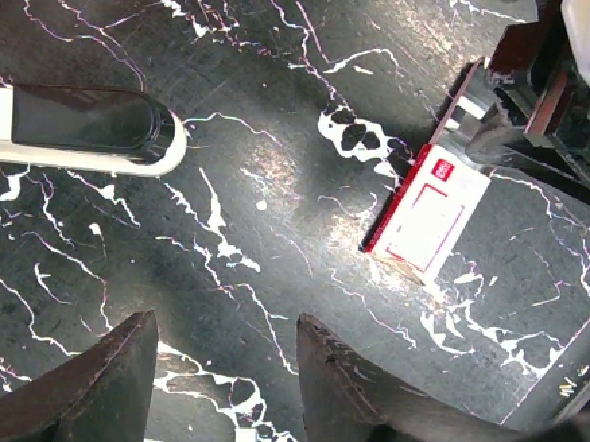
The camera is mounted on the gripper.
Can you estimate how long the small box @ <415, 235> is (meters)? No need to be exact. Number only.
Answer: 0.07
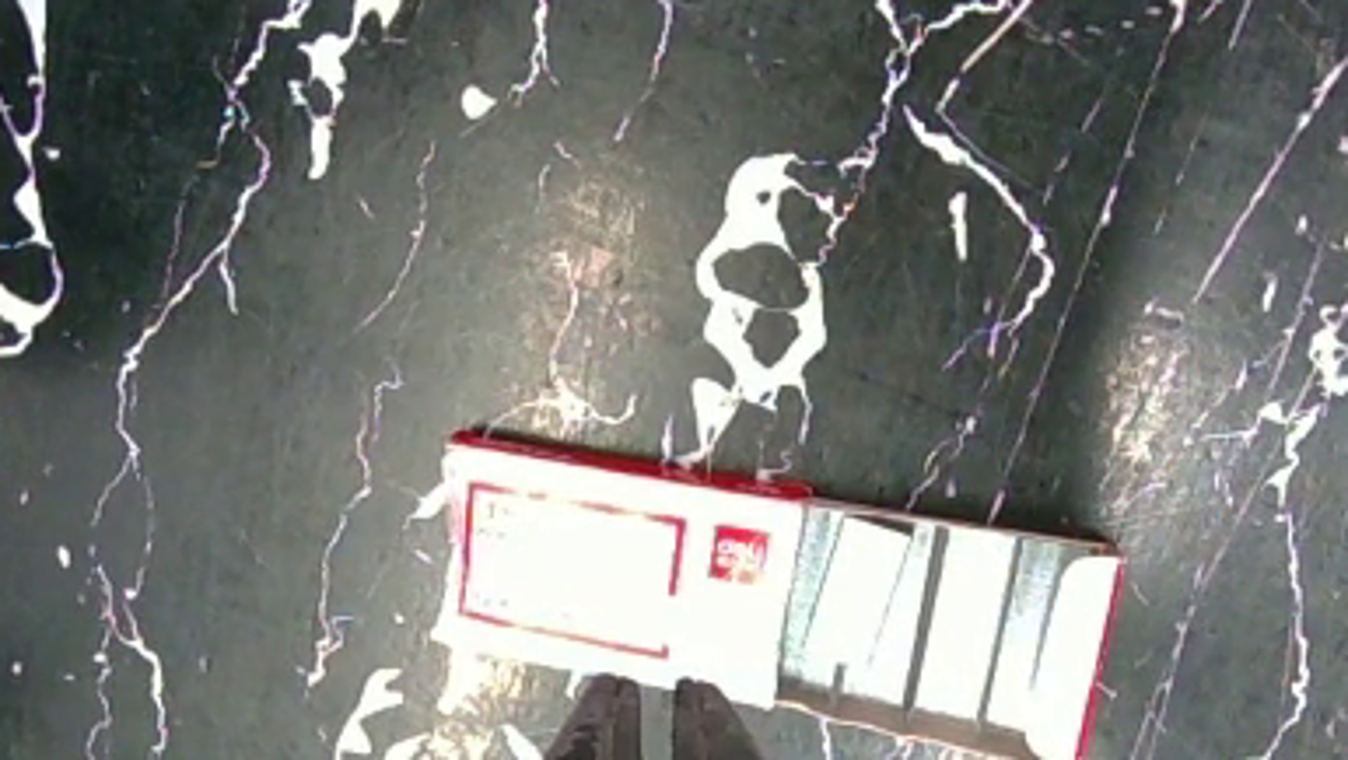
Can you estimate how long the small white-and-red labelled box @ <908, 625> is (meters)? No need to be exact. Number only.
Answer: 0.12
